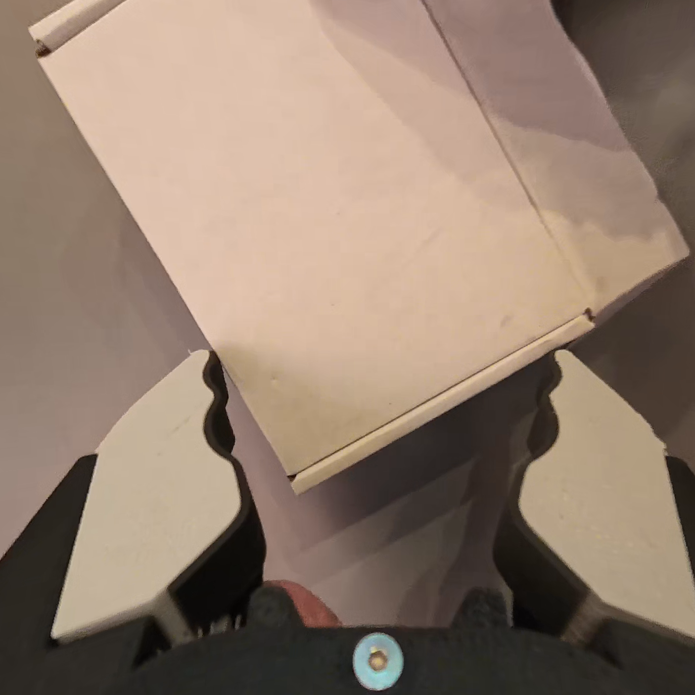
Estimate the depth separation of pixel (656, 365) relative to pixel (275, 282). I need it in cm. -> ~4.0 cm
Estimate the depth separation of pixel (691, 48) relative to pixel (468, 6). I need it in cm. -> ~4.5 cm
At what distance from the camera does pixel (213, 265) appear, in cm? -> ~12.8 cm
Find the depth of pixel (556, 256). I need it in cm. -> ~12.0 cm
